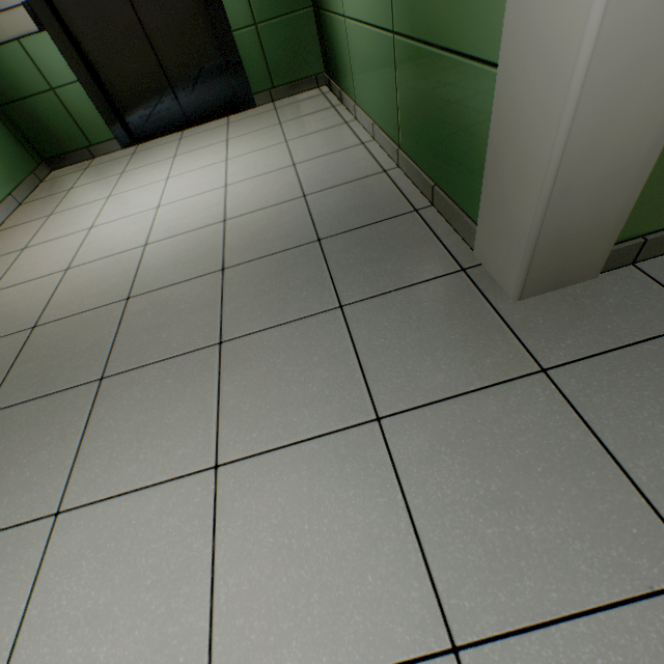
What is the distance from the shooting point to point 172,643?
29.0 inches

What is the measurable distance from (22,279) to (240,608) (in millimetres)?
2347

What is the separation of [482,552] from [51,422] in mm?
1474

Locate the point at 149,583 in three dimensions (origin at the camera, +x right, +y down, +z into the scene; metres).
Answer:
(-0.45, 0.62, 0.82)

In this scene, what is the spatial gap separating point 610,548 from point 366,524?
0.51 meters

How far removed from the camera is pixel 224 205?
2129 mm

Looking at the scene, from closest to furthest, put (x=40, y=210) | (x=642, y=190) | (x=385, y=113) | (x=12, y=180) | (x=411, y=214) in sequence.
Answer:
(x=642, y=190) < (x=411, y=214) < (x=385, y=113) < (x=40, y=210) < (x=12, y=180)

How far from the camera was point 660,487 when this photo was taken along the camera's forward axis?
0.74 m

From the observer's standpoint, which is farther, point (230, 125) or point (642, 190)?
point (230, 125)

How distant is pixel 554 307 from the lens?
110 centimetres

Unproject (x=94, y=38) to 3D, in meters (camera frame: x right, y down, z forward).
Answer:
(-2.15, -2.66, 3.02)

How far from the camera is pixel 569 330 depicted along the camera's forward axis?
1.03 m

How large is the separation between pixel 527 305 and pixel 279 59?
3600 mm

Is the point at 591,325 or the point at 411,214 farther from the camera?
the point at 411,214

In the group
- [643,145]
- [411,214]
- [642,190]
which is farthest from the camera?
[411,214]

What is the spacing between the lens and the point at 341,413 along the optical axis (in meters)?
1.01

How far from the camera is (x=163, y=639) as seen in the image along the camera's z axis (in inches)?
29.3

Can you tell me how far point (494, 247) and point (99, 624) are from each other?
155 cm

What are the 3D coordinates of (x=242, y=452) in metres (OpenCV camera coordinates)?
(-0.27, 0.36, 1.00)

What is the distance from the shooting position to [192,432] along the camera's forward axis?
108 centimetres

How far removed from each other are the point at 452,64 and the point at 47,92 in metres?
3.92

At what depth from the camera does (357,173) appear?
2.03 metres

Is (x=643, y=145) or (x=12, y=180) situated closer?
(x=643, y=145)
